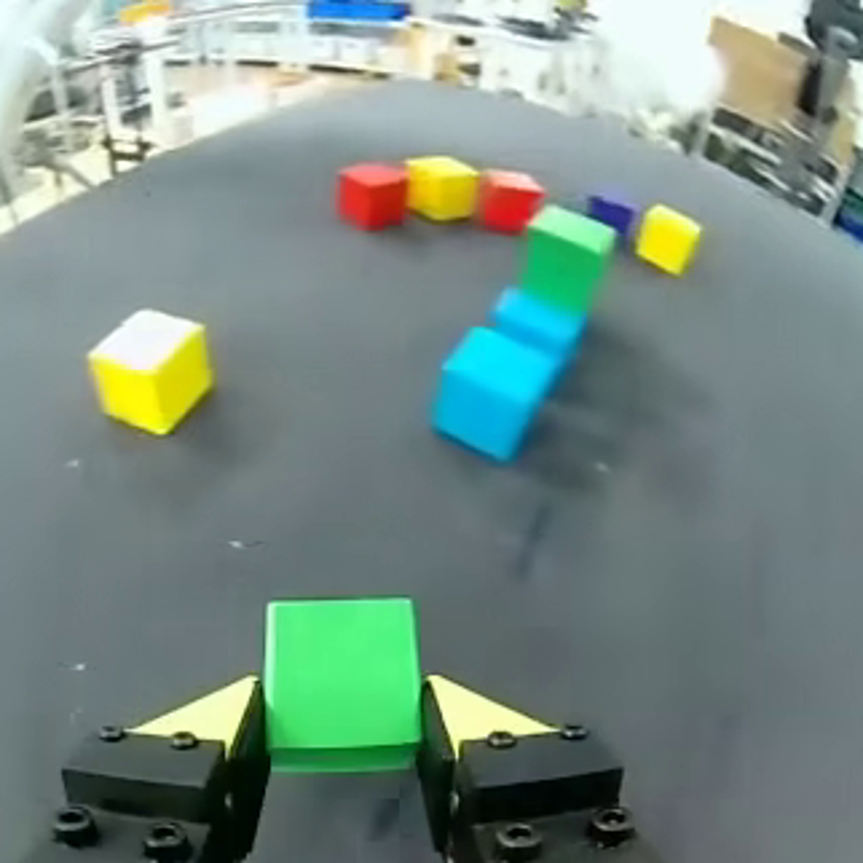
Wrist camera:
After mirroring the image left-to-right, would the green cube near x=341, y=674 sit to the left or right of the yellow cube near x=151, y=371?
left
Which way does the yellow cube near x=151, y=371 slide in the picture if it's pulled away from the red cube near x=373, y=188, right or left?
left
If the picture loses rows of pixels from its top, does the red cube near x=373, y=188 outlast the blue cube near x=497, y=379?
no
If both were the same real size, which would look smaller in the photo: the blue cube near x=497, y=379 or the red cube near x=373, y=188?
the red cube
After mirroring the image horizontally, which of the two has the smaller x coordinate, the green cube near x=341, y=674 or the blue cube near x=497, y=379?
the blue cube
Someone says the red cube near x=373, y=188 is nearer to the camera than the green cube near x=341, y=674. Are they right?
no
